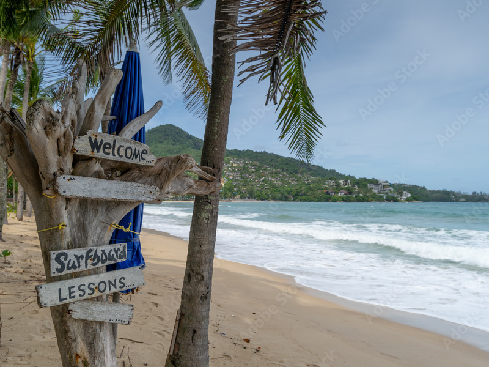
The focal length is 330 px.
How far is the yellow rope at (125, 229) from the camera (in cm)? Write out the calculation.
Edges: (110, 226), (139, 232)
Actual size ≈ 19.5 cm
Size in the image = √((139 − 110)² + (232 − 226)²) = 30 px
Distance from the camera = focal length × actual size / size in the image = 330 × 19.5 / 30 = 214.5 cm
